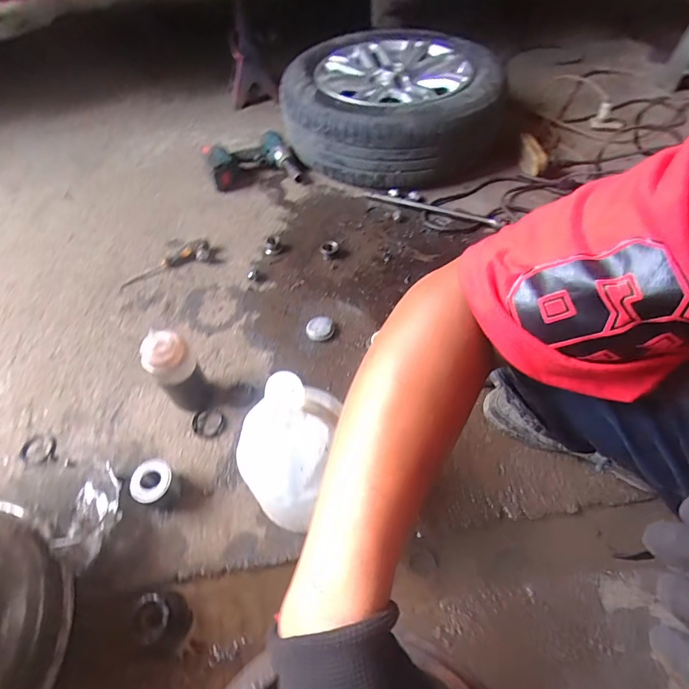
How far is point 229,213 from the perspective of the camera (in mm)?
1030

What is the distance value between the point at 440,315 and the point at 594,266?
3.50 inches

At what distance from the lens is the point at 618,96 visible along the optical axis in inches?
48.23

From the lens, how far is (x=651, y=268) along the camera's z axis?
0.195m

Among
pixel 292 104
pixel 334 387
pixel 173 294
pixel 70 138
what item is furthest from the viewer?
pixel 70 138

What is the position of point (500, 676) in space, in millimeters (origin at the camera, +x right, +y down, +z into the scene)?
(184, 393, 487)

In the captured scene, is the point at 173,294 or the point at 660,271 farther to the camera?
the point at 173,294

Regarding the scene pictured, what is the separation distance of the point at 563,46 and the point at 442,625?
1.869 meters

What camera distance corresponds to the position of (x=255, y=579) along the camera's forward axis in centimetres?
56.0

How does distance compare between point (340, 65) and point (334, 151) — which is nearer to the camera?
point (334, 151)

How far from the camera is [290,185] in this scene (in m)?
1.080

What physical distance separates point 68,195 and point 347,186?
72.8cm

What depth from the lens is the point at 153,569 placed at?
1.865ft

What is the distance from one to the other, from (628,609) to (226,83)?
1.656 m

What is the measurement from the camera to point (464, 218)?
975 mm

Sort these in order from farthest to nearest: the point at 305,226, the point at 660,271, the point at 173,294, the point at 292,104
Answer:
1. the point at 292,104
2. the point at 305,226
3. the point at 173,294
4. the point at 660,271

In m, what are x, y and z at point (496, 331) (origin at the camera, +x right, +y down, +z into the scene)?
(0.092, -0.008, 0.249)

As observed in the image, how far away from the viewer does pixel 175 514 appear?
1.995 ft

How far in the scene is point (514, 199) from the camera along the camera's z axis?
1.021 metres

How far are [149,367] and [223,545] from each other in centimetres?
27.3

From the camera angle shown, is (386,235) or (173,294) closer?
(173,294)

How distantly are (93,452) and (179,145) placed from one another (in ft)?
3.111

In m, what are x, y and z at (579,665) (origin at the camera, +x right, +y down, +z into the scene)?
(0.279, 0.382, 0.490)
